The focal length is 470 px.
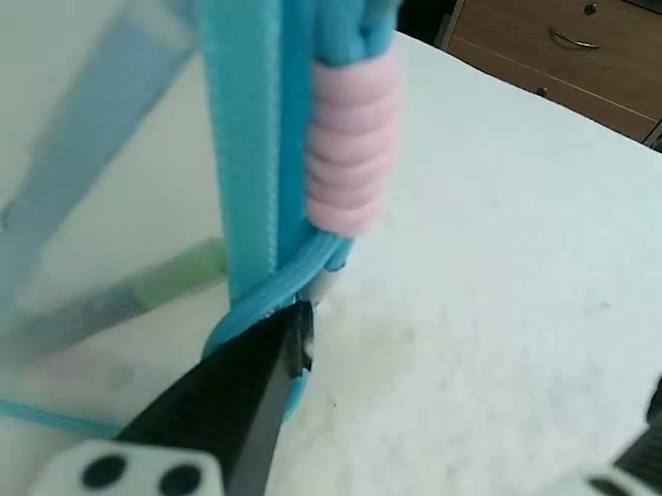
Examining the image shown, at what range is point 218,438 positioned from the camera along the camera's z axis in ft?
0.285

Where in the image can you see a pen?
(133, 300)

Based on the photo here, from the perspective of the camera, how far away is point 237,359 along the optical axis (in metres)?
0.107

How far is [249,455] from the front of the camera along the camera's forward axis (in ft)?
0.300

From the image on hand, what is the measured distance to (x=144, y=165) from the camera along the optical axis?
294 mm

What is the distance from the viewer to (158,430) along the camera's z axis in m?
0.086

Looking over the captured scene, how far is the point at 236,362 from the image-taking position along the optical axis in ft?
0.347

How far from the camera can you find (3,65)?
0.324 metres
